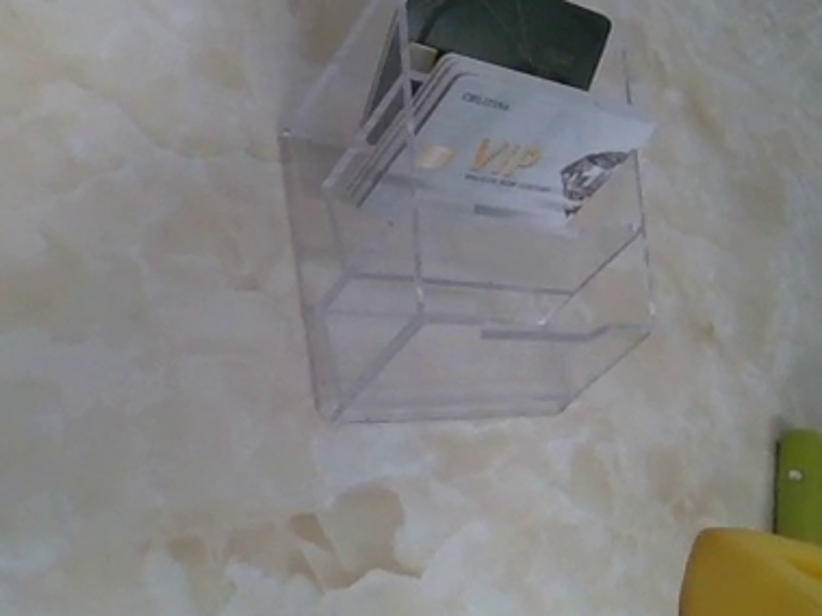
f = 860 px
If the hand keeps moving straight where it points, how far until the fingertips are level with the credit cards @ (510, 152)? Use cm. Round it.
I'd say 18 centimetres.
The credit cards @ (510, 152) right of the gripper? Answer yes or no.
Yes
